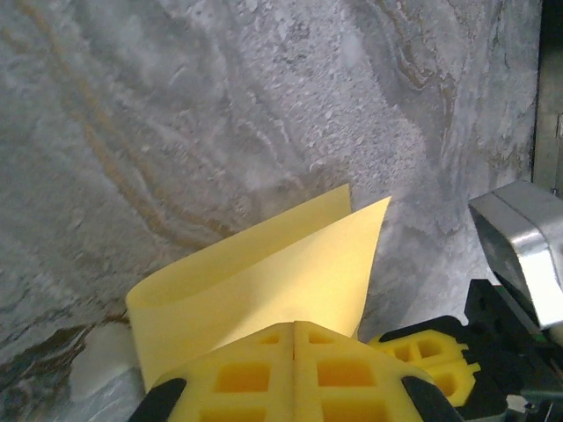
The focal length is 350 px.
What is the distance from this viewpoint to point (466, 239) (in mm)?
257

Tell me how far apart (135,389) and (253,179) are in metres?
0.07

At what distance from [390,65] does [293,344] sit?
0.411ft

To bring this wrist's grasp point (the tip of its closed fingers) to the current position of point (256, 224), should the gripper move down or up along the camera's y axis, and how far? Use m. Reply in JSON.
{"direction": "up", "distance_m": 0.031}

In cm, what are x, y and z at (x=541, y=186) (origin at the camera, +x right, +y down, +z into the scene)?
(26.9, -2.6, 35.9)

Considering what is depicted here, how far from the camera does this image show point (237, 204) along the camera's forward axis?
0.11m

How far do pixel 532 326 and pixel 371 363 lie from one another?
124 millimetres

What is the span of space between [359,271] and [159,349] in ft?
0.31

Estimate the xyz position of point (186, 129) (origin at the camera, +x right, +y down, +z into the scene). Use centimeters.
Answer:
(-2.6, -2.1, 9.0)

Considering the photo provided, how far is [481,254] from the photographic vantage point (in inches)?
11.43

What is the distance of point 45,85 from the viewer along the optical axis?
2.68 inches

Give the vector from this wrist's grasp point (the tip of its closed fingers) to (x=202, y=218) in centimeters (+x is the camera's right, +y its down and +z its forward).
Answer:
(-2.5, -3.3, 0.5)

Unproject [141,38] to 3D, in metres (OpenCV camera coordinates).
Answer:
(-0.033, -0.040, 0.079)

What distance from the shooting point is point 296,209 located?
124 mm

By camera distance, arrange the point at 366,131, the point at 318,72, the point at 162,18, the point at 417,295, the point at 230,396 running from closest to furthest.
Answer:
1. the point at 230,396
2. the point at 162,18
3. the point at 318,72
4. the point at 366,131
5. the point at 417,295

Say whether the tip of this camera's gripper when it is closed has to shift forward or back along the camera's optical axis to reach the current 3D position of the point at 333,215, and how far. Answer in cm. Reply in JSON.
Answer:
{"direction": "forward", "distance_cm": 4.6}

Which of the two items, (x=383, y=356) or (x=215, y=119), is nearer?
(x=383, y=356)

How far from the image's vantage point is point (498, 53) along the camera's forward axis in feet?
0.77

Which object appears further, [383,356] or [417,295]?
[417,295]

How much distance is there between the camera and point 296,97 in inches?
4.52

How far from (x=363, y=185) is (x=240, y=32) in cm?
8.2

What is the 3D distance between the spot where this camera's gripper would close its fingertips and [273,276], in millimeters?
31

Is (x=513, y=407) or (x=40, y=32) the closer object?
(x=40, y=32)

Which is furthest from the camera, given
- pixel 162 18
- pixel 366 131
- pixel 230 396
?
pixel 366 131

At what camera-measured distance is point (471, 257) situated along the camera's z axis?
0.27 m

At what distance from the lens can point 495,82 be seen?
0.24 metres
